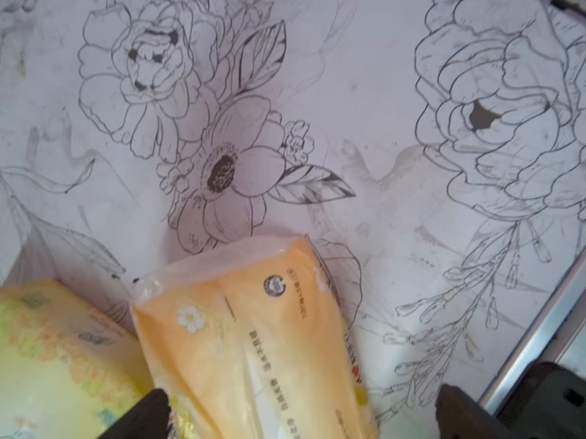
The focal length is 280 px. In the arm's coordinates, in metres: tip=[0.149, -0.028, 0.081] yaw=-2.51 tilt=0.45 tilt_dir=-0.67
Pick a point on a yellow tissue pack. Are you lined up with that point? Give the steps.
Yellow tissue pack: pixel (239, 321)
Going straight down, the gripper lands at: (317, 351)
Gap right in the image ≈ -0.039 m
Gap up in the image ≈ 0.013 m
Image right, in the arm's axes = (cos(yaw), sin(yaw)) = (cos(-2.51), sin(-2.51)) = (-0.807, -0.590)
Image up, in the arm's axes = (-sin(yaw), cos(yaw)) = (0.590, -0.807)
Move = gap right × image right + gap up × image up = -0.039 × (-0.807, -0.590) + 0.013 × (0.590, -0.807) = (0.039, 0.013) m
Target = tip + move = (0.149, -0.028) + (0.039, 0.013) = (0.188, -0.015) m
Distance to move = √(0.039² + 0.013²) = 0.041 m
Lined up (within 0.02 m)? 0.041 ≥ 0.02, so no
